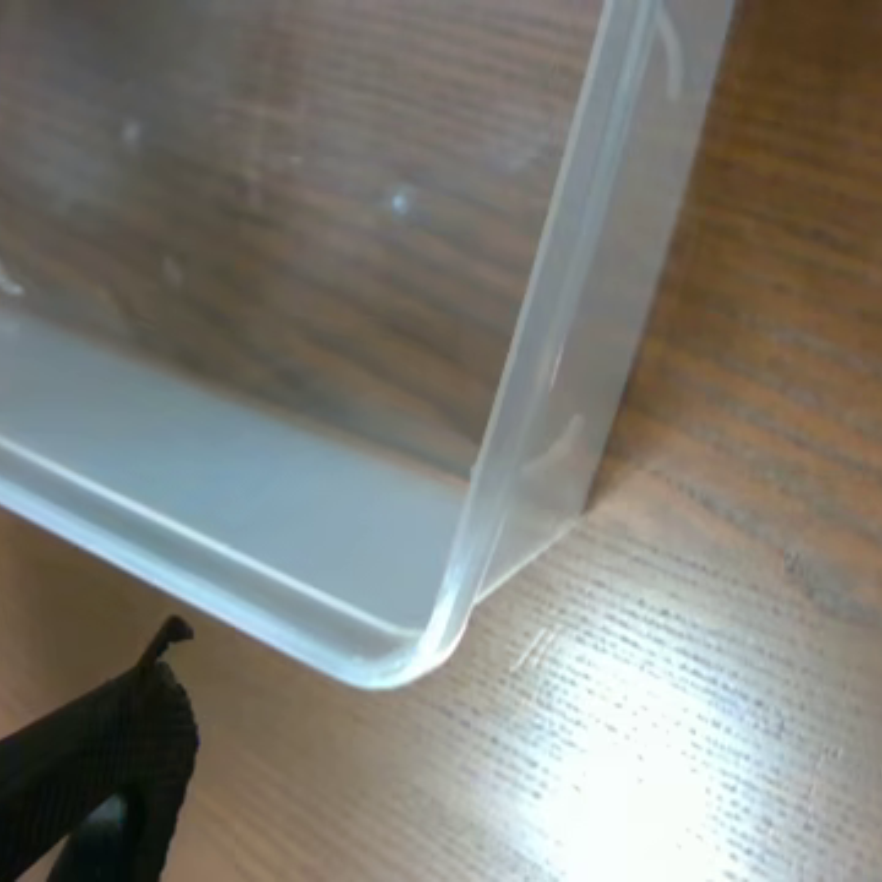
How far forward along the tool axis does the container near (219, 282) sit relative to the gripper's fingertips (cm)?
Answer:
The container near (219, 282) is 20.6 centimetres ahead.
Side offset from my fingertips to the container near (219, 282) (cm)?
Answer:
I'd say 11.6 centimetres to the left.
